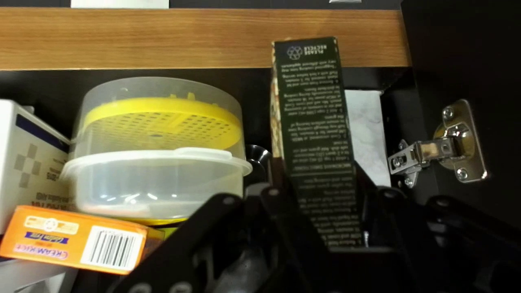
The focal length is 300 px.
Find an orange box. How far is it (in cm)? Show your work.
Pixel: (77, 237)
Endpoints: (77, 268), (85, 215)
Size in pixels = √((85 − 77)² + (268 − 215)²) = 54 px
True size ≈ 4.1 cm
Depth = focal length × true size ÷ size in pixels = 300 × 4.1 ÷ 54 = 22.8 cm
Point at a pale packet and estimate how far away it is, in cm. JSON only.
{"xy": [368, 134], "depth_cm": 27.7}
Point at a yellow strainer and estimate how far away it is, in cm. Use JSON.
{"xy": [163, 118], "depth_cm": 24.8}
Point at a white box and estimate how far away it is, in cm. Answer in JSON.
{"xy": [32, 162], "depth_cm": 28.0}
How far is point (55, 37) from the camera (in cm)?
23.9
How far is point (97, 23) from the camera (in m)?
0.245
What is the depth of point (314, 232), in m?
0.093
